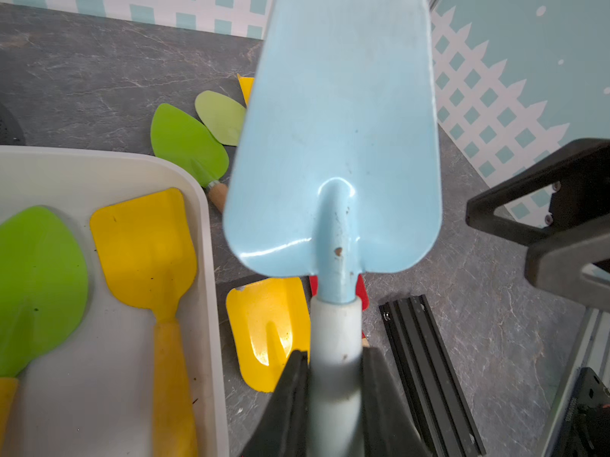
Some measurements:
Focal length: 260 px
### What is the distance between the light-blue shovel seen at (334, 138) and the yellow shovel seen at (146, 245), measured point to point?
21.4 centimetres.

### Tell me how far it is between pixel (214, 110) and pixel (522, 69).
62.7 centimetres.

### So how much further back is pixel (214, 110) than the light-blue shovel seen at (334, 138), then?
27.1 centimetres.

### Which is at less depth: pixel (294, 92) or the yellow shovel seen at (146, 245)?
Pixel (294, 92).

### What is the distance between pixel (106, 65) and pixel (215, 29), measured point to point?
21.9 centimetres.

### Depth estimate for pixel (96, 228), please.
22.8 centimetres.

### Let me know the depth of pixel (226, 86).
38.8 centimetres.

